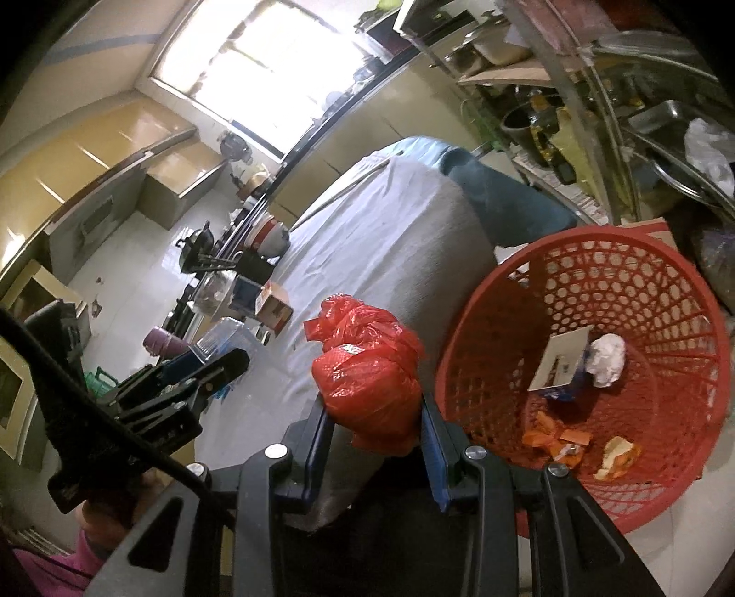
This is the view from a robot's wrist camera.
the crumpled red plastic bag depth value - 4 inches
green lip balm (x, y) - no green lip balm visible
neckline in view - no
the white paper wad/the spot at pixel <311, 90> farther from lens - the spot at pixel <311, 90>
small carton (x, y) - <563, 365>
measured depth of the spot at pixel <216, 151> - 70 inches
